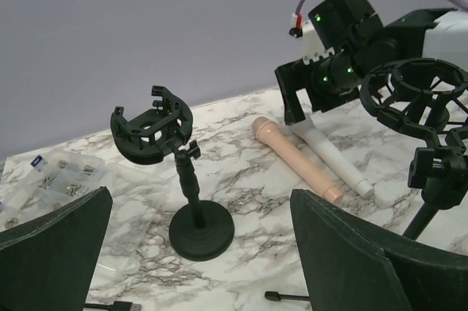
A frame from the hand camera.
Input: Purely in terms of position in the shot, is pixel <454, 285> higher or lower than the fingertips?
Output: lower
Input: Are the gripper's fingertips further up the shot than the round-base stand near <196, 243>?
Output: yes
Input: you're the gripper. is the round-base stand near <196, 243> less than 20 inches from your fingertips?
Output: yes
